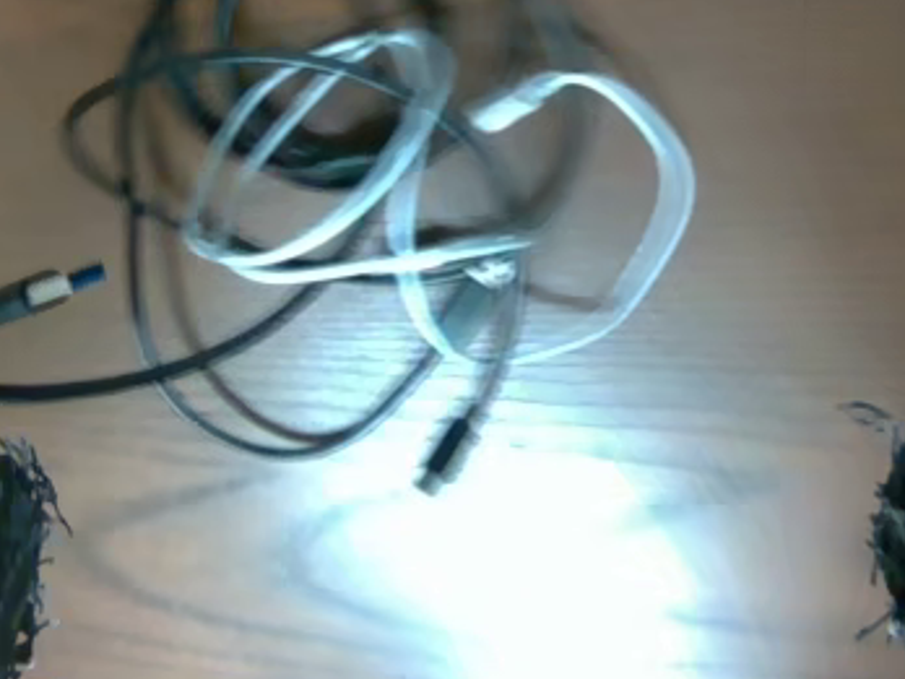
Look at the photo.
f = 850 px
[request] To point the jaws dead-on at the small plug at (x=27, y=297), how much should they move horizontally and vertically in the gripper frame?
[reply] Left by 0.172 metres; down by 0.103 metres.
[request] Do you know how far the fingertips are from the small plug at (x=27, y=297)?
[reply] 0.306 metres.
